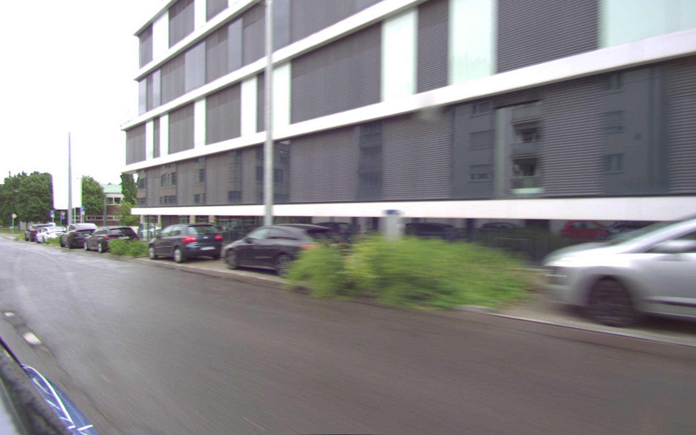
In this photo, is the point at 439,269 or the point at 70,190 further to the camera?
the point at 70,190

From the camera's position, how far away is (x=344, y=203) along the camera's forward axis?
14.4m

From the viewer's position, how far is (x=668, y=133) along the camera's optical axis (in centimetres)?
821

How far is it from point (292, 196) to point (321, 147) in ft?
9.02

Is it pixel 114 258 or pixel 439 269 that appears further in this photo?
pixel 114 258

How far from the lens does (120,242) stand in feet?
58.6

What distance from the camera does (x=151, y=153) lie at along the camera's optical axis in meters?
28.1

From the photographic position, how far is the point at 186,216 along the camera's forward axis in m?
24.7

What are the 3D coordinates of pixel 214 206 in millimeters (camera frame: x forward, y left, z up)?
(21493, 7602, 550)

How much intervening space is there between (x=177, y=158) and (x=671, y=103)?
2462 cm

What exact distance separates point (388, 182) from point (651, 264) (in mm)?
9153

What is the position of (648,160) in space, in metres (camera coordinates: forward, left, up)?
(8.49, -7.18, 1.26)

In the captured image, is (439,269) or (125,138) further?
(125,138)

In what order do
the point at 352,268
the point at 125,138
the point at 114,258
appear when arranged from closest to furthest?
the point at 352,268, the point at 114,258, the point at 125,138

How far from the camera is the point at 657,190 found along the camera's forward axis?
8.42m

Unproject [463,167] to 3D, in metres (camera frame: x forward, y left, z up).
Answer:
(11.43, -3.83, 1.49)

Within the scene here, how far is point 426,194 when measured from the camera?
12.3 metres

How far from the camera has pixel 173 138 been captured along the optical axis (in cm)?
2537

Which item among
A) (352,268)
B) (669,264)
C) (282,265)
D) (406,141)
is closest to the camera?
(669,264)

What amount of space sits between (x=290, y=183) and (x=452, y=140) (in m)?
8.08

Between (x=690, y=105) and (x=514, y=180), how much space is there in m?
3.95

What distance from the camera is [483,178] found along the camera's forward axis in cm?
1098

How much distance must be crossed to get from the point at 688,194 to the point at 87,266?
59.9 feet
